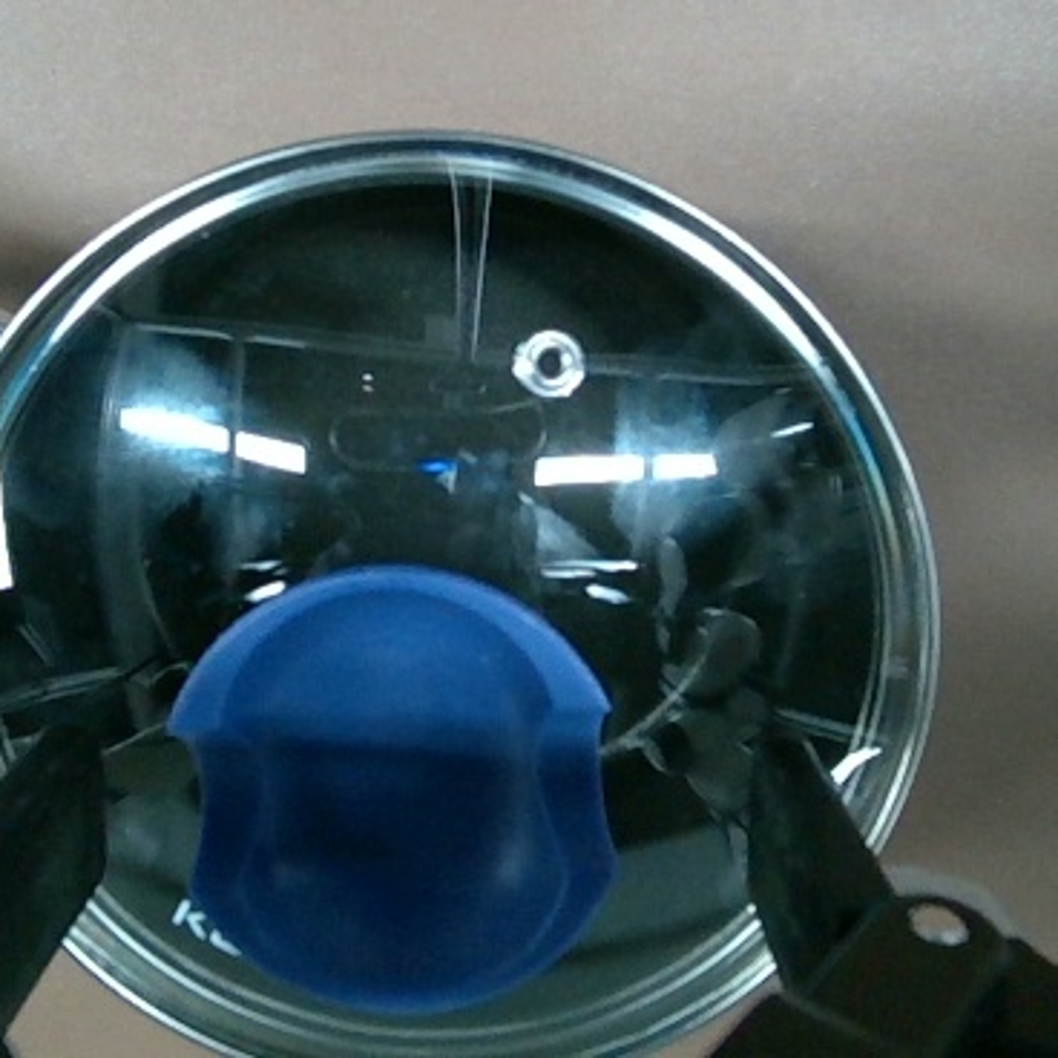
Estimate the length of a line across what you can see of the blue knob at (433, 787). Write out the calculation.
Physical size ≈ 5.3 cm
Opposite edges: (199, 804), (601, 775)
Size in the image = √((601 − 199)² + (804 − 775)²) = 403 px
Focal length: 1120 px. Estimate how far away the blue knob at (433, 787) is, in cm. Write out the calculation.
Depth = focal length × physical size / size in the image = 1120 × 5.3 / 403 = 14.7 cm
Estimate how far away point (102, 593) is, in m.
0.193
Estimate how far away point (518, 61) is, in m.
0.256
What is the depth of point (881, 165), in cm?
25.9
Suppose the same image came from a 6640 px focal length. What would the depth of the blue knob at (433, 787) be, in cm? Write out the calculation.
Depth = focal length × physical size / size in the image = 6640 × 5.3 / 403 = 87.3 cm
